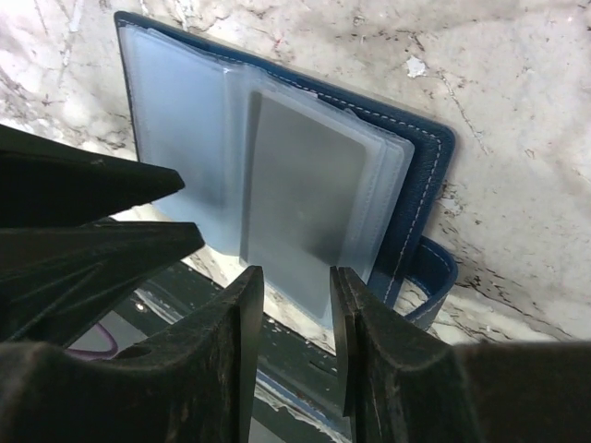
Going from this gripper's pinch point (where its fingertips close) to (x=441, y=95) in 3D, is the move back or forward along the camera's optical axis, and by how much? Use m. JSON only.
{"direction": "back", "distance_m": 0.033}

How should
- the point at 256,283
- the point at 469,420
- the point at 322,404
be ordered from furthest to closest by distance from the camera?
the point at 322,404 > the point at 256,283 > the point at 469,420

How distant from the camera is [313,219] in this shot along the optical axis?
15.4 centimetres

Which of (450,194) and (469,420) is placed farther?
(450,194)

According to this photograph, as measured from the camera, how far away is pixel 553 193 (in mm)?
110

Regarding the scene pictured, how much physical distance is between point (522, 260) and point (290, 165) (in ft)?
0.28

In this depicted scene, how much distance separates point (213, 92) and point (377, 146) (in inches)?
2.83

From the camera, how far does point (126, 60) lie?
18.8 cm

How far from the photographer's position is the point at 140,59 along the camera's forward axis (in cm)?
17.6

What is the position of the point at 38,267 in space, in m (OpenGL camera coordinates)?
(-0.078, -0.014, -0.124)

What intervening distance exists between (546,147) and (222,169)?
0.12 m

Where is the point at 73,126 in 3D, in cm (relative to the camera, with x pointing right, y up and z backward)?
(-14.5, 6.2, -26.9)

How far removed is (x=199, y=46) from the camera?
0.531 ft

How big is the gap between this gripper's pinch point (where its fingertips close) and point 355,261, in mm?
22

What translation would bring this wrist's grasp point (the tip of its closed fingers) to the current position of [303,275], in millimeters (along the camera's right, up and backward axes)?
(2, -4, -23)

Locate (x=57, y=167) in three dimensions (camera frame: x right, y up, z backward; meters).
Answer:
(-0.085, 0.019, -0.147)

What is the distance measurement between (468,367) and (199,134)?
16.1 centimetres

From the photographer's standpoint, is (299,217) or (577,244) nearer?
(577,244)

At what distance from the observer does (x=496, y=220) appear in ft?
0.41

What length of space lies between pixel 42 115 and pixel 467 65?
0.29 metres

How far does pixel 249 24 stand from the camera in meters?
0.15

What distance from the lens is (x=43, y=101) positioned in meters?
0.28

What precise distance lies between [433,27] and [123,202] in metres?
0.14

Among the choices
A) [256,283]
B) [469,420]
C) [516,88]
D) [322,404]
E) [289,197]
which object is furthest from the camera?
[322,404]

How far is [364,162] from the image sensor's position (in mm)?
129

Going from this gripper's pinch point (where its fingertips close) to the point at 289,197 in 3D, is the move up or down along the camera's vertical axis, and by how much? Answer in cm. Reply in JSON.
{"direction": "up", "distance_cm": 2.9}

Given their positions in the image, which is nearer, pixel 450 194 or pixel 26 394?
pixel 26 394
